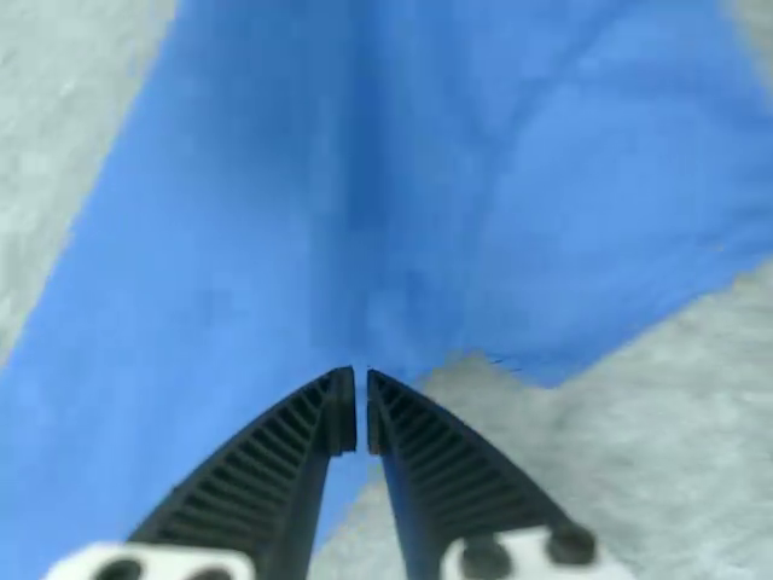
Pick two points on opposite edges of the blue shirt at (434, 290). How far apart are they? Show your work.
True size ≈ 24.9 cm
Edge pixels: (45, 290), (712, 290)
Apparent size = 712 − 45 = 667 px
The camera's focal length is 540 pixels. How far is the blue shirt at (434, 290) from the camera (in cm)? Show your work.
Depth = focal length × true size ÷ apparent size = 540 × 24.9 ÷ 667 = 20.2 cm
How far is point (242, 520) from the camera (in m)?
0.085
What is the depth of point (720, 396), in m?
0.194
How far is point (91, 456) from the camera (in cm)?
22.8
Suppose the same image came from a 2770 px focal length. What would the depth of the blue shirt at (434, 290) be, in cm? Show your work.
Depth = focal length × true size ÷ apparent size = 2770 × 24.9 ÷ 667 = 103.4 cm
